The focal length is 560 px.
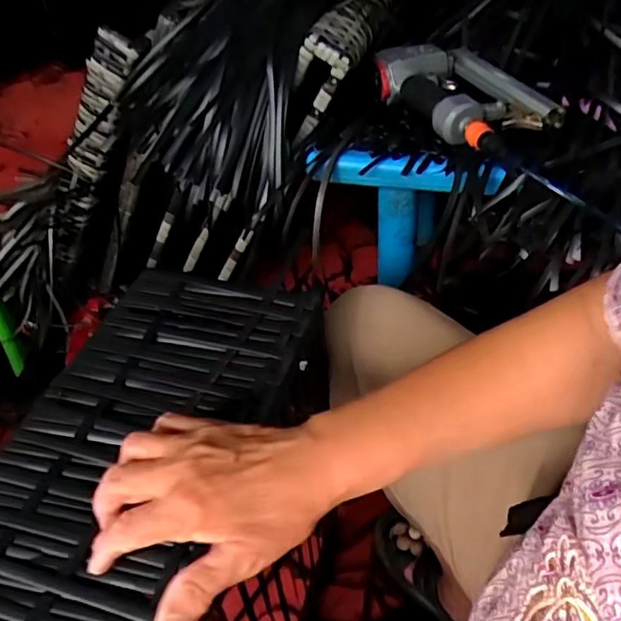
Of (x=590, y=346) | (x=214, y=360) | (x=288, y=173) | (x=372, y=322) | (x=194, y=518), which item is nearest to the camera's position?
(x=194, y=518)

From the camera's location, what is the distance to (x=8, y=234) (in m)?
1.033

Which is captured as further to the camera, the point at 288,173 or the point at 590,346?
the point at 288,173

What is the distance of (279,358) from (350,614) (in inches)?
19.47

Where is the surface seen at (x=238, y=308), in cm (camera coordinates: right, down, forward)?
(-6.6, -0.2, 51.2)

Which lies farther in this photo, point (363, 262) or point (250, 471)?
point (363, 262)

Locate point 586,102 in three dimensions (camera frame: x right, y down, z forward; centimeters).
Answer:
(31.9, -24.0, 64.5)

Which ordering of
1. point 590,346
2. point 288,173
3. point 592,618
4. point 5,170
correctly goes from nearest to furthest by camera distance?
point 592,618 → point 590,346 → point 288,173 → point 5,170

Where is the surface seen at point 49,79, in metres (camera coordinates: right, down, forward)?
(-1.139, -1.007, 2.429)

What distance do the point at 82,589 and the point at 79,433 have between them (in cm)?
12.0

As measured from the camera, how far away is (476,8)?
82.3 centimetres

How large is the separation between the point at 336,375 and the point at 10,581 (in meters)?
0.314

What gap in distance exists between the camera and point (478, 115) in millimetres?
651

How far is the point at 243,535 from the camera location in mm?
312

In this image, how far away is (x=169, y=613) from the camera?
0.965 feet

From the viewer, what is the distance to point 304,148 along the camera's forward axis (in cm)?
74.3

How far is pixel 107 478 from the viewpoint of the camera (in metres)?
0.335

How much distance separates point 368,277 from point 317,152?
2.058 feet

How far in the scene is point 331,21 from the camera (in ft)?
2.302

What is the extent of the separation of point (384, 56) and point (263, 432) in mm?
592

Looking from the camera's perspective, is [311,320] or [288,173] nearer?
[311,320]

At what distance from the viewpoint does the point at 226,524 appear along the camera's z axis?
313mm

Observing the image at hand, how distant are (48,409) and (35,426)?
1.7cm
